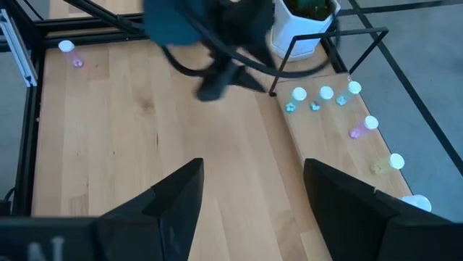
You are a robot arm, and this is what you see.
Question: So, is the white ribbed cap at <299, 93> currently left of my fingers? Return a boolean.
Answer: False

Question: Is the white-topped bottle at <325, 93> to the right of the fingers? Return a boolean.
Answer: True

